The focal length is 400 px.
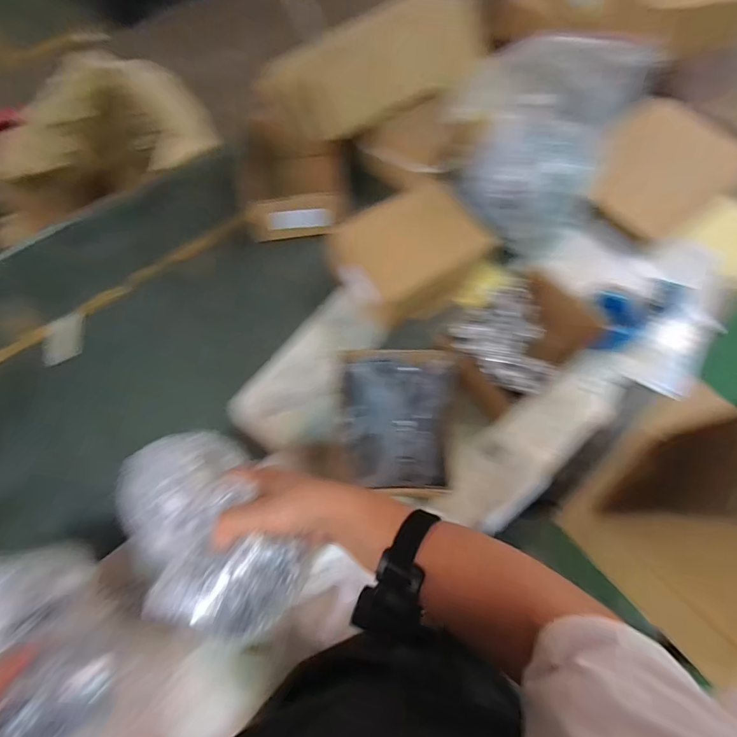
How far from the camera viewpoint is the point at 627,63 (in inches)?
18.44

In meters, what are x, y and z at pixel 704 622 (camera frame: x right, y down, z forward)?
(0.586, 0.444, 0.697)

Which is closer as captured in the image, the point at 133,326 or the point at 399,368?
the point at 399,368

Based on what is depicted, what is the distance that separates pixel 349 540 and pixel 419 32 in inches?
28.61

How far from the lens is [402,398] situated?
52.1 cm

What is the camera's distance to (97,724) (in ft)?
1.262

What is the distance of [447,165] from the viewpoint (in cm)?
69.6

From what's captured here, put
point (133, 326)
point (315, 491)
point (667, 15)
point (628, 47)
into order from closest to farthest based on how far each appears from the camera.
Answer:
1. point (315, 491)
2. point (628, 47)
3. point (133, 326)
4. point (667, 15)

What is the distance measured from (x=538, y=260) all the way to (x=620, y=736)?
2.146ft

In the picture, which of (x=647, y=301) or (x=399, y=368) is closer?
(x=399, y=368)

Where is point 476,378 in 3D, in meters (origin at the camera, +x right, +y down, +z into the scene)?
(0.141, 0.013, 0.522)

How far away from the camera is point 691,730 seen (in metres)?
0.175

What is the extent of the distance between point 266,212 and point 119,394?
0.400 m

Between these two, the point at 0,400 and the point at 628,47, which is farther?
the point at 0,400

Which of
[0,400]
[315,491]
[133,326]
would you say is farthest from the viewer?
[133,326]

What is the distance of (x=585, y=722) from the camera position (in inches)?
7.31

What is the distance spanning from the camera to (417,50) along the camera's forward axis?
24.59 inches

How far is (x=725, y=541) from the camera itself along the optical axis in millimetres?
683

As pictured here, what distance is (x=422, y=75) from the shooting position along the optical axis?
0.643 meters

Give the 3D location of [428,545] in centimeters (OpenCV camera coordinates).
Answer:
(4.5, 13.5, 30.3)

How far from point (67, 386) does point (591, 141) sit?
0.846 m

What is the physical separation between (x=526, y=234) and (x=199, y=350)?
24.77 inches

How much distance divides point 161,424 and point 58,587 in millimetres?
349
